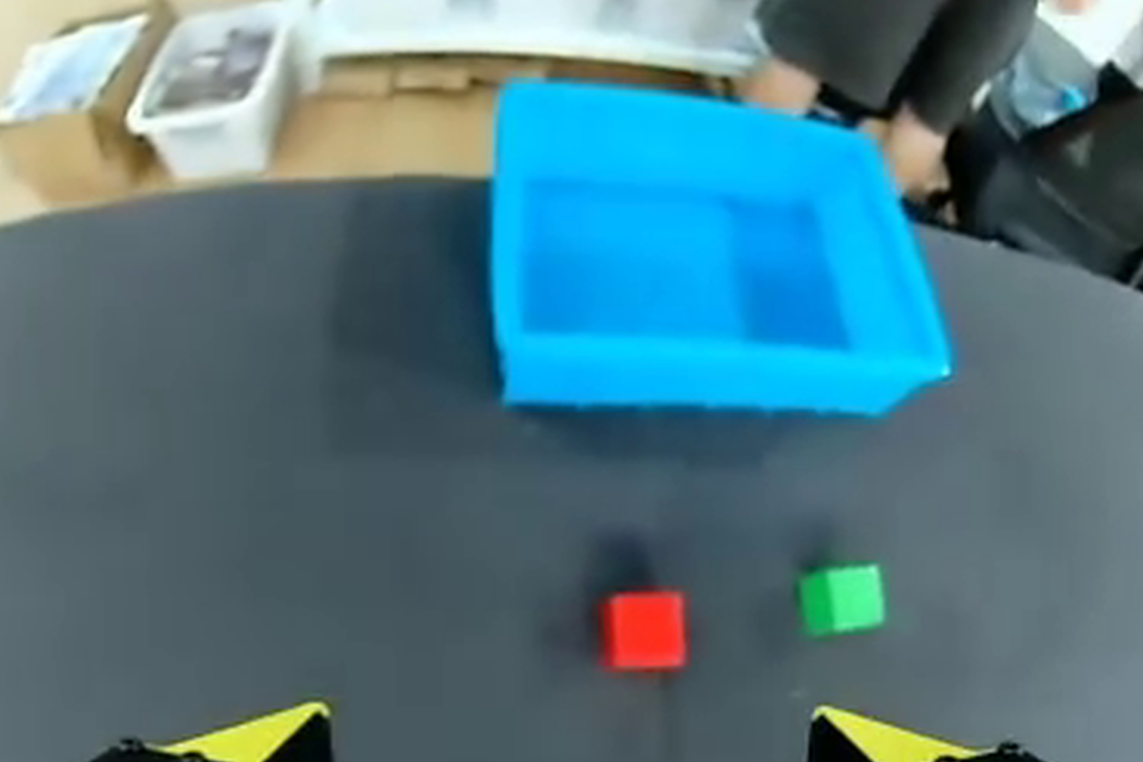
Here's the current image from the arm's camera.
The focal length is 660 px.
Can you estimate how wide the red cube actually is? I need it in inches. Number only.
1.5
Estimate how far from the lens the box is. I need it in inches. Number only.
14.3
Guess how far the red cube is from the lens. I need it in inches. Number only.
10.8
